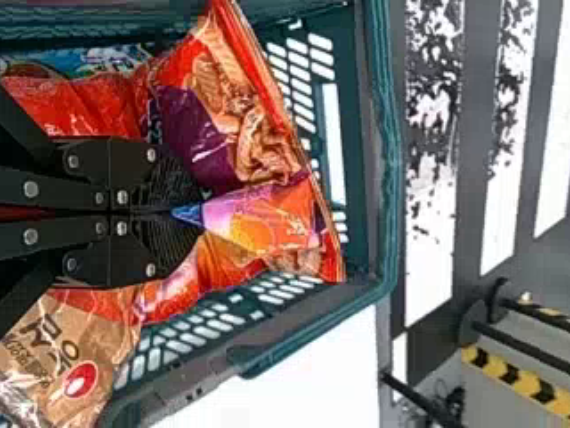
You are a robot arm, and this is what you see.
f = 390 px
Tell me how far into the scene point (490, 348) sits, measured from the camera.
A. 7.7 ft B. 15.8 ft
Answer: A. 7.7 ft
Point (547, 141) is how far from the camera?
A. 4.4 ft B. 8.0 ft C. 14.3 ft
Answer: B. 8.0 ft
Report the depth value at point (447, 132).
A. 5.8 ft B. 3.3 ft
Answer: A. 5.8 ft
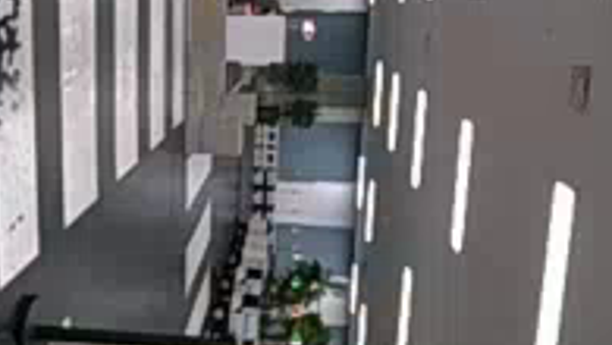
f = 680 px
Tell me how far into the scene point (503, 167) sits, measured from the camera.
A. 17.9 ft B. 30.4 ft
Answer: A. 17.9 ft
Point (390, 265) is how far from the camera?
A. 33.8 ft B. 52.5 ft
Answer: A. 33.8 ft
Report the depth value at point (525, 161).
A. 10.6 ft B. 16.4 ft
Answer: B. 16.4 ft
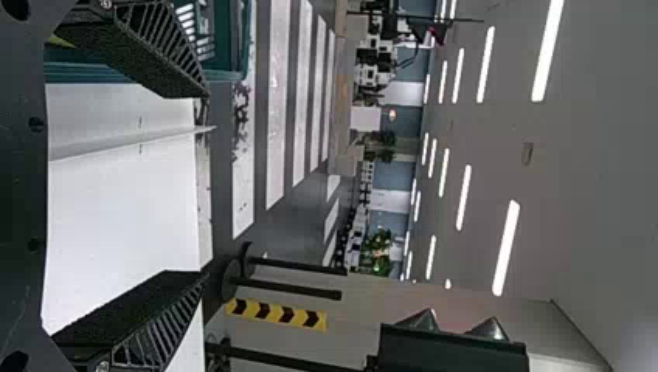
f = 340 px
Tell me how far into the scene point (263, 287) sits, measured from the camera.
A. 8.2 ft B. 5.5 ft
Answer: A. 8.2 ft
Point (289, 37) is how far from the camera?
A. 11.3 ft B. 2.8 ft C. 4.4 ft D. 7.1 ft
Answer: A. 11.3 ft
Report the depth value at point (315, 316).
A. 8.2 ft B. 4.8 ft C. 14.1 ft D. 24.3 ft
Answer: A. 8.2 ft
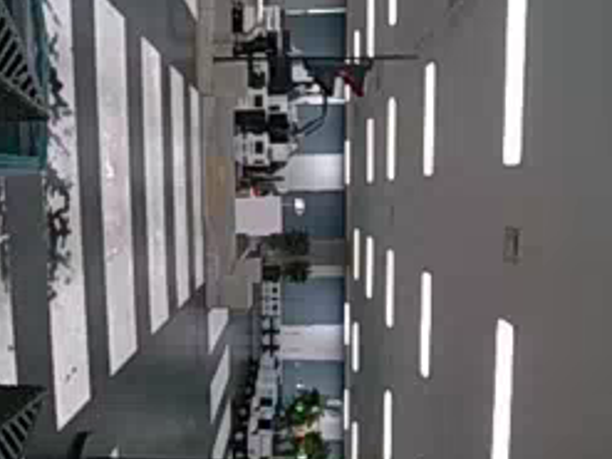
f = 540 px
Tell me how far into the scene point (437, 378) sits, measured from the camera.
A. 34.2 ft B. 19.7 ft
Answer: B. 19.7 ft
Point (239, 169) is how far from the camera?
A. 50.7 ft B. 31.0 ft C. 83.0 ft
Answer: B. 31.0 ft
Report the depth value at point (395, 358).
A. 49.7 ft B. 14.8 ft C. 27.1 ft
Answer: C. 27.1 ft
